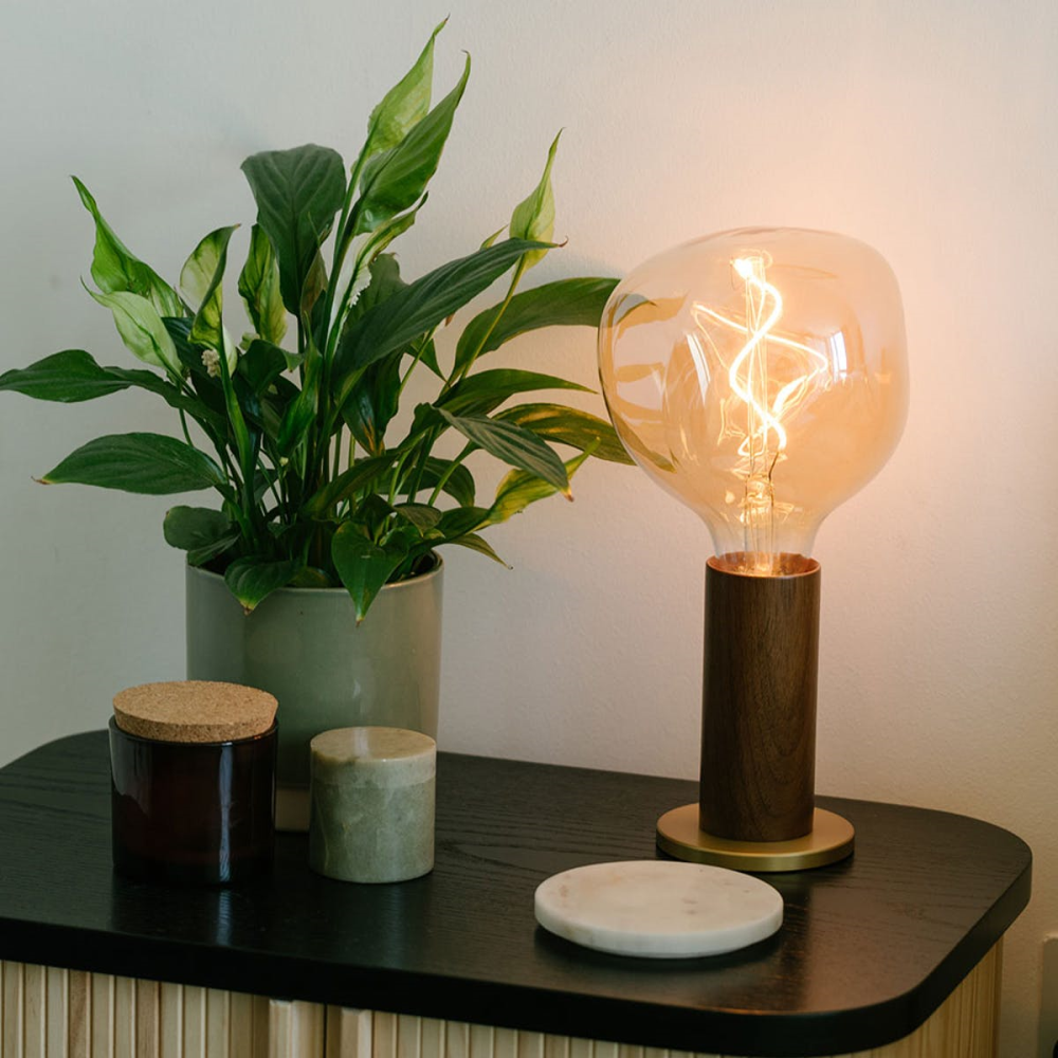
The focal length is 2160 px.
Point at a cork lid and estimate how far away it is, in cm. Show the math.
Pixel: (195, 712)
Endpoints: (114, 710), (273, 712)
Span in the image = sqrt((273 - 114)^2 + (712 - 710)^2) = 159 px
True span: about 8.1 cm
Depth = focal length * true span / span in the image = 2160 * 8.1 / 159 = 110.0 cm
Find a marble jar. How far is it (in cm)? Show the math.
Pixel: (371, 804)
Endpoints: (370, 881), (374, 727)
Span in the image = sqrt((374 - 370)^2 + (881 - 727)^2) = 154 px
True span: about 7.9 cm
Depth = focal length * true span / span in the image = 2160 * 7.9 / 154 = 110.8 cm
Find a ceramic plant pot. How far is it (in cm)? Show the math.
Pixel: (321, 662)
Endpoints: (187, 652), (439, 673)
Span in the image = sqrt((439 - 187)^2 + (673 - 652)^2) = 253 px
True span: about 13.7 cm
Depth = focal length * true span / span in the image = 2160 * 13.7 / 253 = 117.0 cm
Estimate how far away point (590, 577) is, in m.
1.351
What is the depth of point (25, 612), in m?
1.488
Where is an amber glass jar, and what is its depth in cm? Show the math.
Pixel: (190, 800)
Endpoints: (116, 698), (256, 874)
Span in the image = sqrt((256 - 116)^2 + (874 - 698)^2) = 225 px
True span: about 11.4 cm
Depth = focal length * true span / span in the image = 2160 * 11.4 / 225 = 109.4 cm
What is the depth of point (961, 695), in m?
1.277
